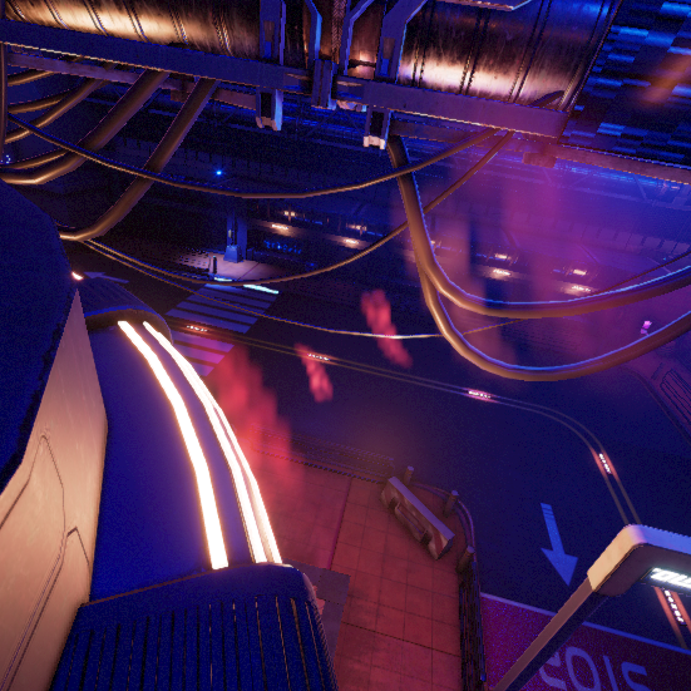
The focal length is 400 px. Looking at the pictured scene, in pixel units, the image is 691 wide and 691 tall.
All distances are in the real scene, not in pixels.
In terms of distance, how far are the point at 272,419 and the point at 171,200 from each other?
20.9 m

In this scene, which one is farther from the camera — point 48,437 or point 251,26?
point 251,26

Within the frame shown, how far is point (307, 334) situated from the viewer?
2194 cm

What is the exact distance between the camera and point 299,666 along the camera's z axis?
3.48 feet

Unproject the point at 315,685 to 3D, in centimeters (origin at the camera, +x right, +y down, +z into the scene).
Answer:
(-8, 91, 105)

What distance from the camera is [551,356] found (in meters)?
23.9

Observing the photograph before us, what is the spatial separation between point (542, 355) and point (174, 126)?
2354cm

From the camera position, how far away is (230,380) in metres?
17.5

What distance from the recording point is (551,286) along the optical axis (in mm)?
26279

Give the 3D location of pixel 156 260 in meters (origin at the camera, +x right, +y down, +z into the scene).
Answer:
(-12.72, -5.70, 27.06)

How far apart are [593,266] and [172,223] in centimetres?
2899

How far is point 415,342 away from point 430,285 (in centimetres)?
1774

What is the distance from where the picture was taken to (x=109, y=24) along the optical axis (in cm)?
442

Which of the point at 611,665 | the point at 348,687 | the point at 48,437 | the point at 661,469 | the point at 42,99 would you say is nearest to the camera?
the point at 48,437

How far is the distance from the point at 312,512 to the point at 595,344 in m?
22.4

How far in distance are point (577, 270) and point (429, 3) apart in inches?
1028

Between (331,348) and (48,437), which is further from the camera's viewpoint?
(331,348)

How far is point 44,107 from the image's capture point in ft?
19.5

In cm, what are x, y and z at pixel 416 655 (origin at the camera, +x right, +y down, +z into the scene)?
(169, 734, 935)

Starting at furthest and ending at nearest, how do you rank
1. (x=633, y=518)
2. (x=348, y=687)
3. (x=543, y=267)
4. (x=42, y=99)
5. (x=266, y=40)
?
(x=543, y=267) > (x=633, y=518) > (x=348, y=687) > (x=42, y=99) > (x=266, y=40)

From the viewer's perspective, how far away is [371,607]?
1012 cm

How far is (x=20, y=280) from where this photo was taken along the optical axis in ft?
4.26

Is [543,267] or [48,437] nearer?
[48,437]
